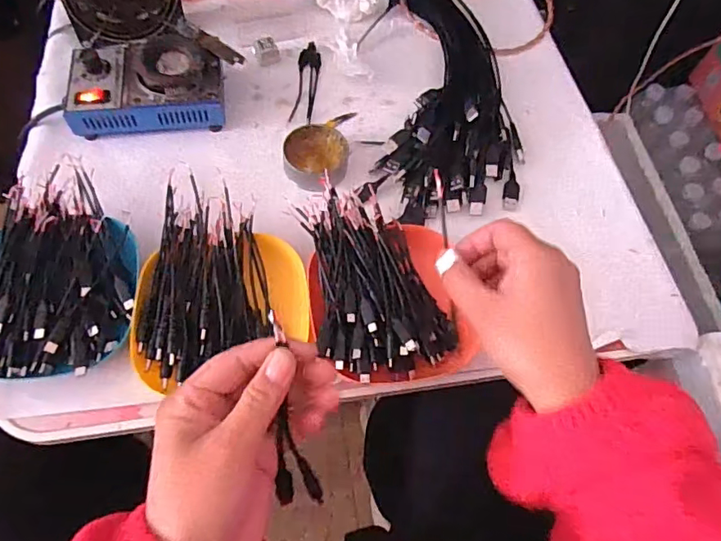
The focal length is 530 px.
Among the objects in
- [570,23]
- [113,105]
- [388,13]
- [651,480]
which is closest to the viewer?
[651,480]

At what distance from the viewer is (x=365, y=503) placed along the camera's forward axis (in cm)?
86.2

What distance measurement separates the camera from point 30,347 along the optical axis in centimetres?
40.8

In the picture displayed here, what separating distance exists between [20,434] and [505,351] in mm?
360

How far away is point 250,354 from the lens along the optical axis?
0.976 feet

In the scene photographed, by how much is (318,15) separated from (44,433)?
52.2 cm

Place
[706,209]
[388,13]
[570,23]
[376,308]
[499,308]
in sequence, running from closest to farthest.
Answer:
1. [499,308]
2. [376,308]
3. [388,13]
4. [570,23]
5. [706,209]

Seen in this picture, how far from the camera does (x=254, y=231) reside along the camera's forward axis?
0.458 m

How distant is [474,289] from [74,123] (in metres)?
0.419

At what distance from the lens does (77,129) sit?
1.673 ft

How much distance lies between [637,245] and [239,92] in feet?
1.432

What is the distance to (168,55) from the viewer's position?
1.702ft

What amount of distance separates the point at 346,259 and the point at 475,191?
0.158 metres

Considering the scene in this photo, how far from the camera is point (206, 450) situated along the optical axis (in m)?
0.270

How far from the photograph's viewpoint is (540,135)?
574 millimetres

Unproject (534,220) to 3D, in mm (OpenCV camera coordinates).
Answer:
(170, -50, 527)

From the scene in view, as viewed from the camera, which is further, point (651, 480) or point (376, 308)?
point (376, 308)

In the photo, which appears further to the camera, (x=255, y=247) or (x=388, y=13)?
(x=388, y=13)

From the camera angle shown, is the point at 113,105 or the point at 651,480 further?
the point at 113,105

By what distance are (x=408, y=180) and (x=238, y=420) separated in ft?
1.028

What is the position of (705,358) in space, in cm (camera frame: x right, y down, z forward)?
(31.2, 7.9, 50.0)

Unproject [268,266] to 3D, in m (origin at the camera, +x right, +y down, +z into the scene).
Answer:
(-0.079, -0.004, 0.457)

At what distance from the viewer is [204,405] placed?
0.284 m
